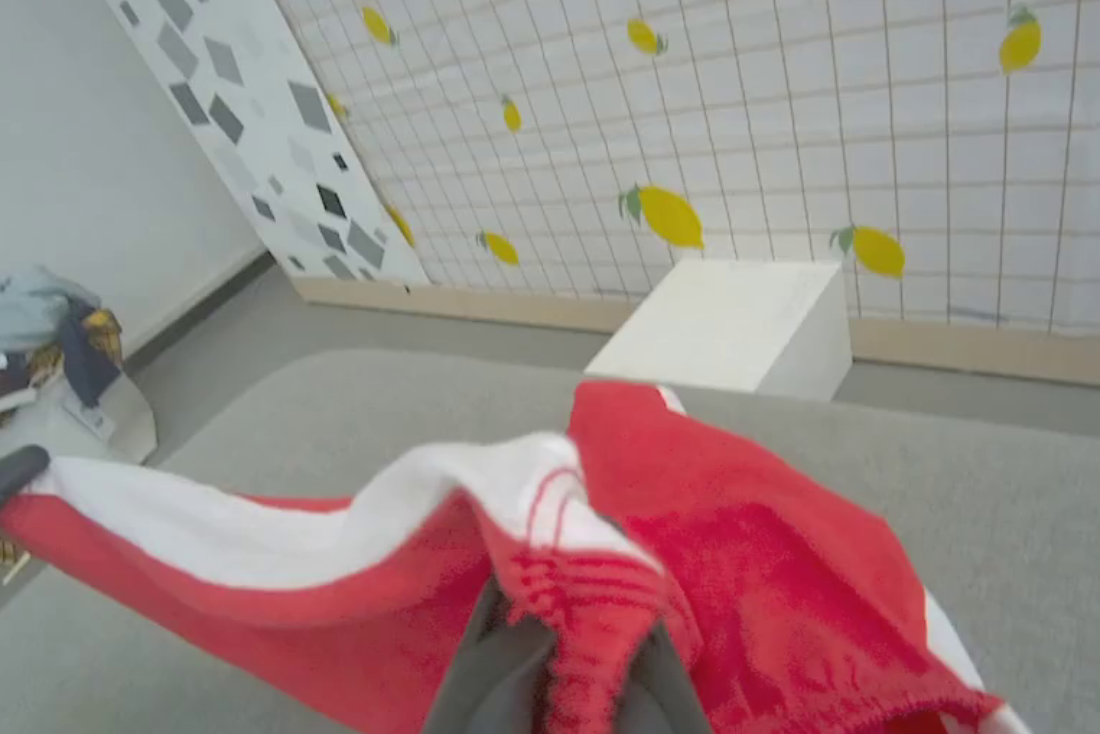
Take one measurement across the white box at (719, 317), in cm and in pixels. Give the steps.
Real span: about 25.1 cm
Opposite edges: (635, 310), (849, 328)
Span in pixels = sqrt((849 - 635)^2 + (328 - 310)^2) = 215 px
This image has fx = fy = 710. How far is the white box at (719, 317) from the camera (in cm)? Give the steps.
Depth = focal length * real span / span in pixels = 710 * 25.1 / 215 = 82.9 cm
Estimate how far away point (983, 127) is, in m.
0.628
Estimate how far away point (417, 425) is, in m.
0.478
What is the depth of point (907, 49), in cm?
62.1
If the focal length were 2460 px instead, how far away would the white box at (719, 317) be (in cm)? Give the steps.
Depth = focal length * real span / span in pixels = 2460 * 25.1 / 215 = 287.2 cm
